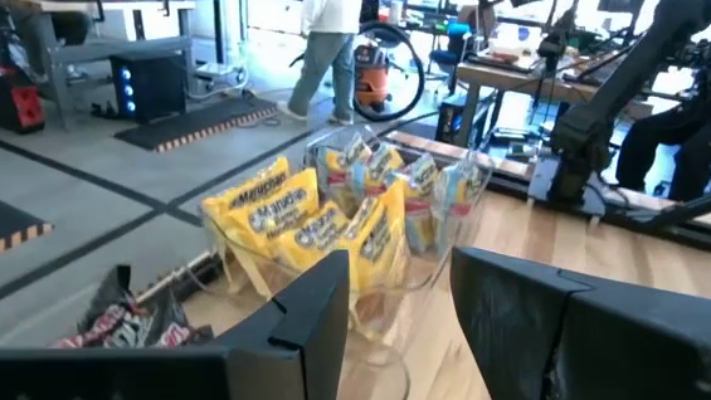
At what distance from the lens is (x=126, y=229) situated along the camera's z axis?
6.738ft

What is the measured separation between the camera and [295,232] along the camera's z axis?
0.440 meters

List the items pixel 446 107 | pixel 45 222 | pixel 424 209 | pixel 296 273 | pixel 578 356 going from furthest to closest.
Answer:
pixel 446 107 → pixel 45 222 → pixel 424 209 → pixel 296 273 → pixel 578 356

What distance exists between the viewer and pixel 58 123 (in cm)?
325.8

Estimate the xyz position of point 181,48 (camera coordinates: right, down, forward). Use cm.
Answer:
(-164.2, -143.5, 384.4)

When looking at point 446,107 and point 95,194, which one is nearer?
point 95,194

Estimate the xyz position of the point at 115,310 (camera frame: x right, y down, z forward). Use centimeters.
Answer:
(-18.4, 8.4, 31.3)

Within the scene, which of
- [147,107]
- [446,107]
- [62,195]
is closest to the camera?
[62,195]

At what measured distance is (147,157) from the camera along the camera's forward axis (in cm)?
285.4

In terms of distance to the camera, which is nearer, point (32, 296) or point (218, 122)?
point (32, 296)

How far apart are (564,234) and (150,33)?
433.5 centimetres

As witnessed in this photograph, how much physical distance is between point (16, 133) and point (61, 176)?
927 mm

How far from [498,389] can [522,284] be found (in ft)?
0.074

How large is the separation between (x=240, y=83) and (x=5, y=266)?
3.575 meters

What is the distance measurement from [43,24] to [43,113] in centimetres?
75.9

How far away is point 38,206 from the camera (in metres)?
2.146

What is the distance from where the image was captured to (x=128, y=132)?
3241mm

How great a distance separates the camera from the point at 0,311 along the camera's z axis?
4.934 ft

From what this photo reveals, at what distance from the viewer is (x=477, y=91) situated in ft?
6.507

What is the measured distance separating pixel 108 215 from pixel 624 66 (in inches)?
90.90

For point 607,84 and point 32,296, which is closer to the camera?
point 607,84

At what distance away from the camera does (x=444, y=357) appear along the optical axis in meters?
0.413

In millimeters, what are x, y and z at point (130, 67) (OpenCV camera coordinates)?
(-1857, -1096, 3352)
